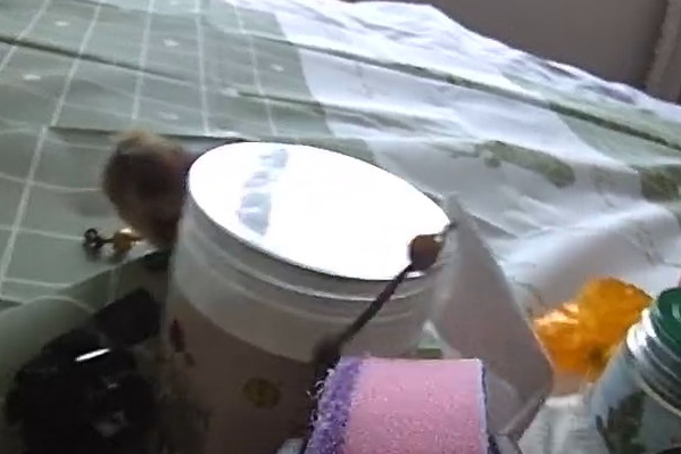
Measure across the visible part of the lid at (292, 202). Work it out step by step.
True span ≈ 6.2 cm
Opposite edges: (189, 171), (412, 238)
Apparent span = √((412 - 189)² + (238 - 171)²) = 233 px
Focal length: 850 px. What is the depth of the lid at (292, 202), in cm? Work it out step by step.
Distance = focal length · true span / apparent span = 850 · 6.2 / 233 = 22.6 cm
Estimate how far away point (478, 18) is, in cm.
217.2
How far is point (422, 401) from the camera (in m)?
0.14
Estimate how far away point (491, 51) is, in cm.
123.6
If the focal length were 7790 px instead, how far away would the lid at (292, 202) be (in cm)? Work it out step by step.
Distance = focal length · true span / apparent span = 7790 · 6.2 / 233 = 207.3 cm
